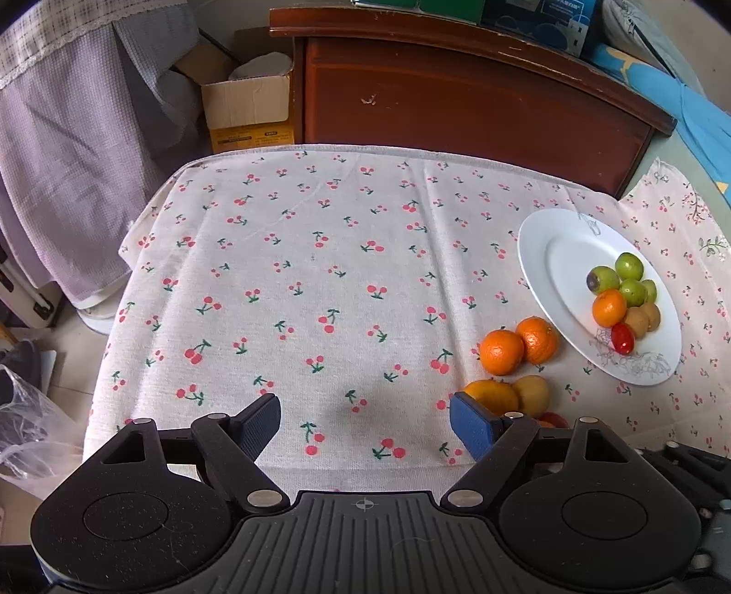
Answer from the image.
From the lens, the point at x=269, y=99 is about 0.392 m away.
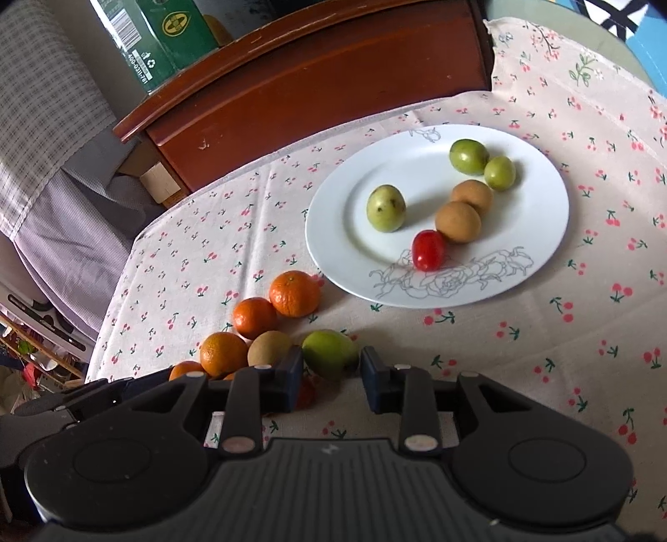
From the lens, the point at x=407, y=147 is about 0.269 m away.
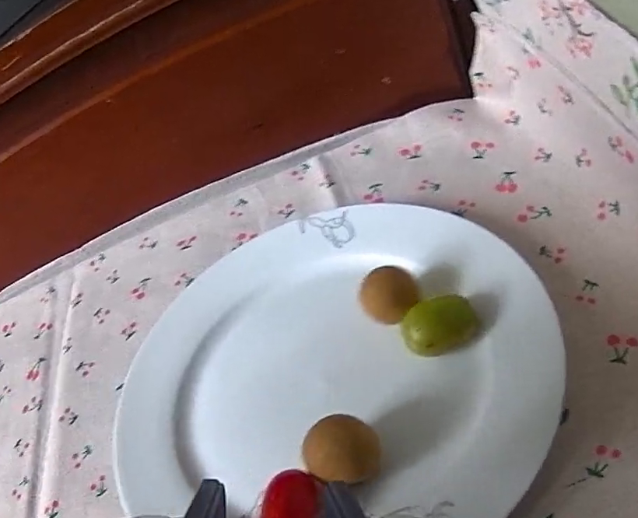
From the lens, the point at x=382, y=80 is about 0.360 m away.
